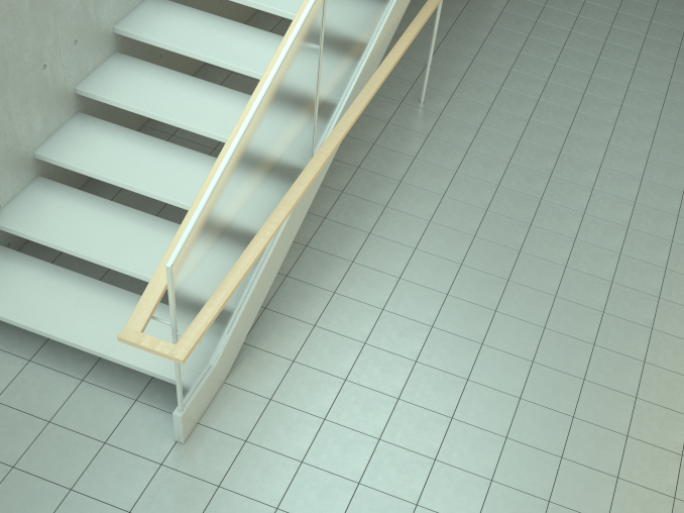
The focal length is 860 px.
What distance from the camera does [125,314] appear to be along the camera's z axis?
4859 mm

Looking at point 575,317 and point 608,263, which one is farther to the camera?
point 608,263

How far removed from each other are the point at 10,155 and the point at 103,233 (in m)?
0.65

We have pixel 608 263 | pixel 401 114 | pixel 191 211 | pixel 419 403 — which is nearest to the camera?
pixel 191 211

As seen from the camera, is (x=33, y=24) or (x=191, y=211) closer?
(x=191, y=211)

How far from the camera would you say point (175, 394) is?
4.67m

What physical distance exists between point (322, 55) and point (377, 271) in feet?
4.51

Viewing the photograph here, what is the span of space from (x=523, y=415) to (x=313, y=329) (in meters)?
1.34

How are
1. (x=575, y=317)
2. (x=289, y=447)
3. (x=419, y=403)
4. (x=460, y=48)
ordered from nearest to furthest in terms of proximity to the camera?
(x=289, y=447), (x=419, y=403), (x=575, y=317), (x=460, y=48)

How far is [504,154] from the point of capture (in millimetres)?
6789

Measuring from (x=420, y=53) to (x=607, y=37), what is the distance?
1.86 metres

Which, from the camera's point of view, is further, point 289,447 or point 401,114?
point 401,114

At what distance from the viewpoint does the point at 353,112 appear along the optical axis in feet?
17.5

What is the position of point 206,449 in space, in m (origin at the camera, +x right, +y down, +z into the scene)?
(-0.71, 0.99, 4.40)

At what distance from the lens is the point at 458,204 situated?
625 cm

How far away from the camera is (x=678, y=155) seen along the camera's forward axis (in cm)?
705

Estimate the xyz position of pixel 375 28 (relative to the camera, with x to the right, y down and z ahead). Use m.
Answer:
(0.21, -1.34, 5.73)

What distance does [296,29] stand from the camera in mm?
4410

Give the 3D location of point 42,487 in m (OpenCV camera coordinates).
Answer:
(-1.48, 1.12, 4.13)

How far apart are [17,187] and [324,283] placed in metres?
1.86

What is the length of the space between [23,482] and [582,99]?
5425 mm

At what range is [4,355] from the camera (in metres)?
4.77

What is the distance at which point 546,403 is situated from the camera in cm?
490
